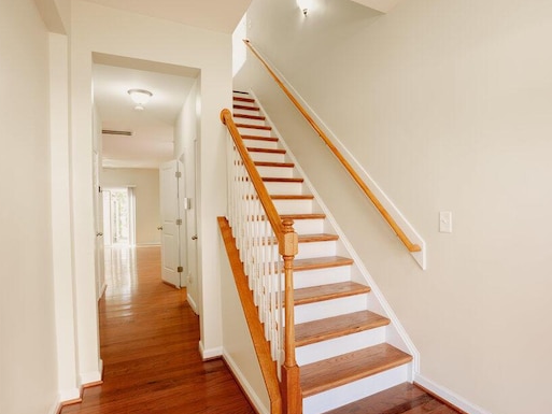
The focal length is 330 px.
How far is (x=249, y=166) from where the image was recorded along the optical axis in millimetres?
2150

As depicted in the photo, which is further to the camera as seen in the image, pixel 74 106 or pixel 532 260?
pixel 74 106

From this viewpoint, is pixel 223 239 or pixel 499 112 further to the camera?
pixel 223 239

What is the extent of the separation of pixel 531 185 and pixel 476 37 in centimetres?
87

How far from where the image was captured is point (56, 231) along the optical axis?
2.11m

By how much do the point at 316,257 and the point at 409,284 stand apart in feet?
2.78

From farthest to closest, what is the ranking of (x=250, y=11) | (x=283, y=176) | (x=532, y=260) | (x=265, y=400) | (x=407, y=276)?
(x=250, y=11), (x=283, y=176), (x=407, y=276), (x=265, y=400), (x=532, y=260)

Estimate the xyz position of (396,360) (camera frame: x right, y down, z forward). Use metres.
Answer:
(0.80, 1.02, 2.07)

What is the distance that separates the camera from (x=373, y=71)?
246 cm

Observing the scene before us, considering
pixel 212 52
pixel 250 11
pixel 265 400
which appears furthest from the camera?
pixel 250 11

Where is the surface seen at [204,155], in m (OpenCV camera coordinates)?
(-0.56, -0.41, 2.67)

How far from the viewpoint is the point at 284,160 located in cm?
375

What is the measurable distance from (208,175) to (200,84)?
2.42ft

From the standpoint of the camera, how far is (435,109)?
6.40ft

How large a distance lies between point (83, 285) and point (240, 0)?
7.30ft

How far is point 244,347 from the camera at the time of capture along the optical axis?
7.02ft

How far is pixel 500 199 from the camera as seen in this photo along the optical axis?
159 centimetres

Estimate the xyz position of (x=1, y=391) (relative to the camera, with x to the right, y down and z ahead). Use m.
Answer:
(-1.04, 0.71, 1.32)

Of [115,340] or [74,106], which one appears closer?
[74,106]

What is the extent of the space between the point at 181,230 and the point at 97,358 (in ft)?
8.83

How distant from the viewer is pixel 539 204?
1.44m

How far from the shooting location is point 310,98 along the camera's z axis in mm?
3359

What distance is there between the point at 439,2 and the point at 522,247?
1512mm
